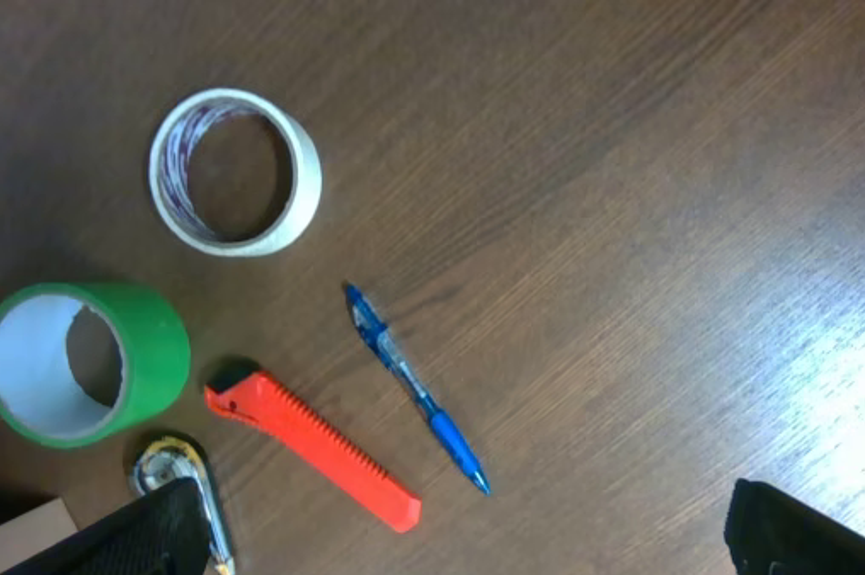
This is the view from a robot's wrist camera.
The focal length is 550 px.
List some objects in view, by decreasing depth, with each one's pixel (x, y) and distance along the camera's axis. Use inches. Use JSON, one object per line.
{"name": "red box cutter", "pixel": [246, 393], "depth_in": 12.6}
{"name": "blue pen", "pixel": [373, 330], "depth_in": 12.5}
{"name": "white tape roll", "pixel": [174, 142], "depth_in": 12.2}

